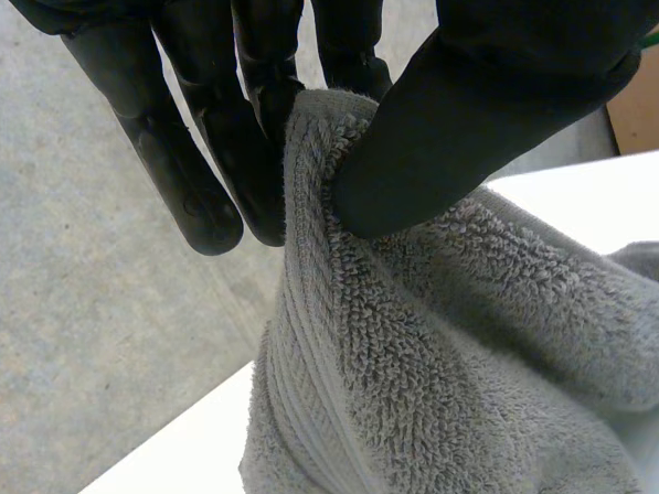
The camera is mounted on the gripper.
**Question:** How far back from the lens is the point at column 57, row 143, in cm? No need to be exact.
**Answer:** roughly 58 cm

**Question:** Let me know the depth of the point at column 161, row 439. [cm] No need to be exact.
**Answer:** roughly 61 cm

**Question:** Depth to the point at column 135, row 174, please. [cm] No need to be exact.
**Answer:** roughly 63 cm

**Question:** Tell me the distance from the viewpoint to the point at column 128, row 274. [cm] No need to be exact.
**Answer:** roughly 62 cm

